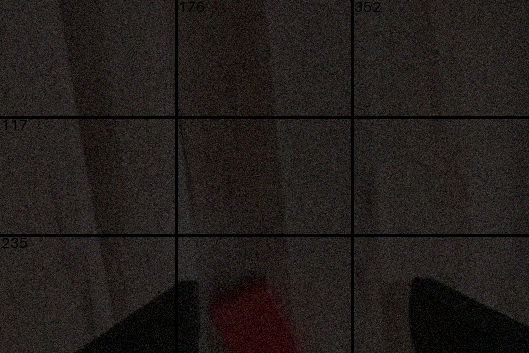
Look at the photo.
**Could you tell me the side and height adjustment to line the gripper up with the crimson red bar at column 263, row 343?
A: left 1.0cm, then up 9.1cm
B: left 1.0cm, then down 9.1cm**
B

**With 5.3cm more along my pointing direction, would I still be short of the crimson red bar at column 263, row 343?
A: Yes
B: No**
A

